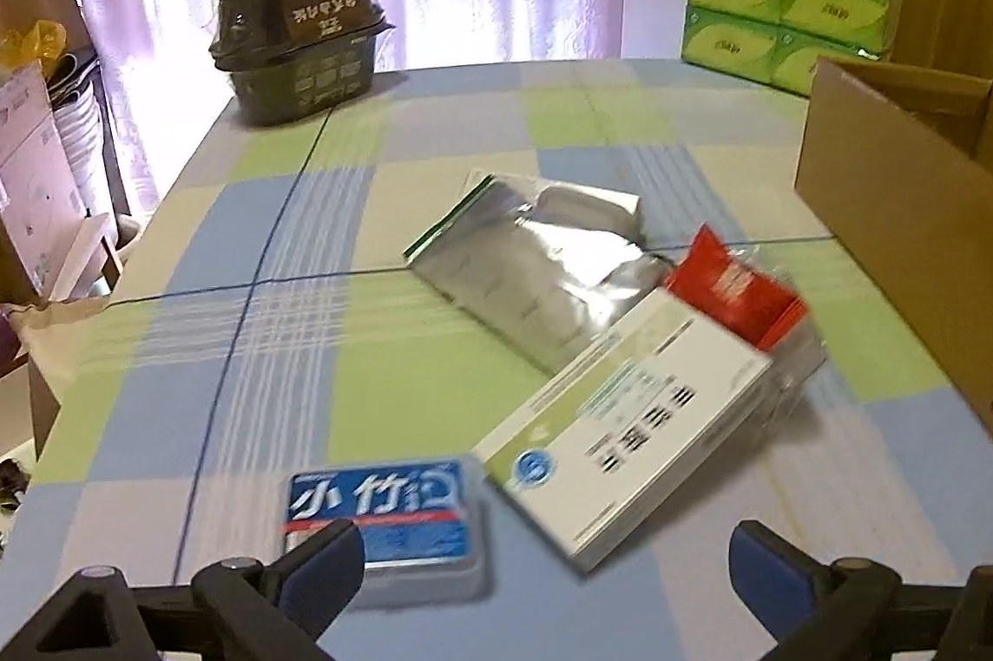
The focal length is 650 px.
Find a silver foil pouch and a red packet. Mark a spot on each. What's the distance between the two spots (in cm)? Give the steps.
Silver foil pouch: pixel (536, 260), depth ≈ 35.2 cm
Red packet: pixel (736, 286), depth ≈ 29.6 cm
Difference across the image ≈ 9.8 cm
Depth difference = 35.2 - 29.6 = 5.6 cm
Total distance = sqrt(difference across the image^2 + depth difference^2) = sqrt(9.8^2 + 5.6^2) = 11.3 cm
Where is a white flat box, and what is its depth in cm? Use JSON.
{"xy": [633, 415], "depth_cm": 27.5}
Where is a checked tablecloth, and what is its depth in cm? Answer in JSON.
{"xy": [259, 356], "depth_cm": 36.5}
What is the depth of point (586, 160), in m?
0.557
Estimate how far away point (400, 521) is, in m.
0.247
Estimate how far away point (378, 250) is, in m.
0.449
